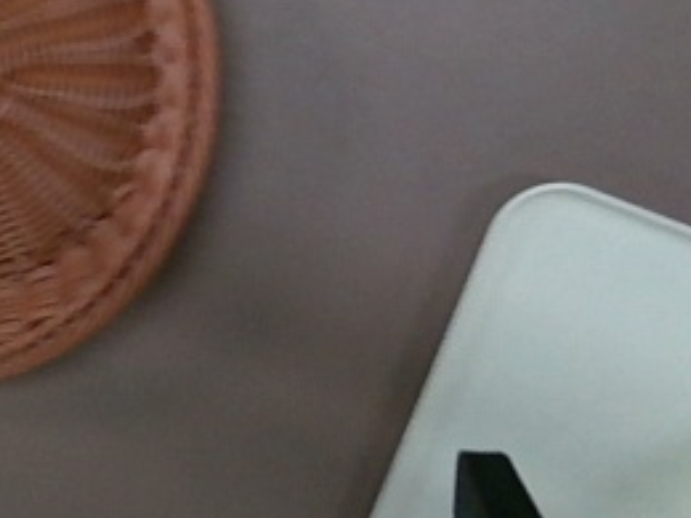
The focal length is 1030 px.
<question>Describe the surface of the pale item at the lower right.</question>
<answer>It looks smooth and plain, with a thin raised rim along its edge.</answer>
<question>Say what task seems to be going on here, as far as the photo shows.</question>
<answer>The gripper is over a pale tray-like item on a surface, but the exact task isn't clear.</answer>
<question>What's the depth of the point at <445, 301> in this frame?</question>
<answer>0.516 m</answer>
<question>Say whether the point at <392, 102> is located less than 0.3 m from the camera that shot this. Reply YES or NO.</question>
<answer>NO</answer>
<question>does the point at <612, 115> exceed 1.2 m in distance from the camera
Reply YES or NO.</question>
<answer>NO</answer>
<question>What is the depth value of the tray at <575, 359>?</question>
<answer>0.517 m</answer>
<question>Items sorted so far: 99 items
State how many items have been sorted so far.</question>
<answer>99 items</answer>
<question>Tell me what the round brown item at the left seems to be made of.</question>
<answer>It seems to be made of wicker or a similar woven material.</answer>
